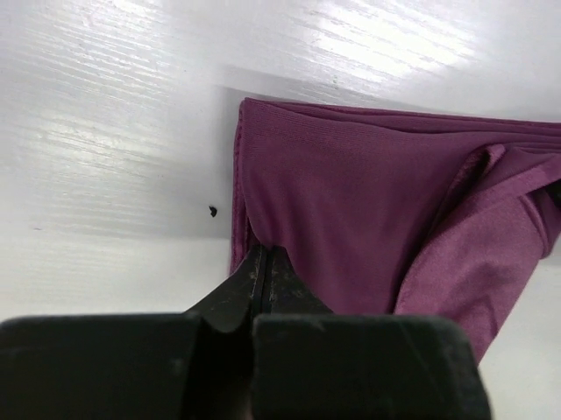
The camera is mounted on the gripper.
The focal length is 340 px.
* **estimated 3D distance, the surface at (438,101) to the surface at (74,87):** 138 millimeters.
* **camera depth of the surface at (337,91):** 132 millimeters.
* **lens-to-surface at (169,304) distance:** 171 millimeters.
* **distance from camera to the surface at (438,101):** 140 millimeters.
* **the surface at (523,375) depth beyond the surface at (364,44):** 139 millimeters.
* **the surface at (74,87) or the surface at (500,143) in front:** The surface at (74,87).
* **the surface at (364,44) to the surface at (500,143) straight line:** 78 millimeters.
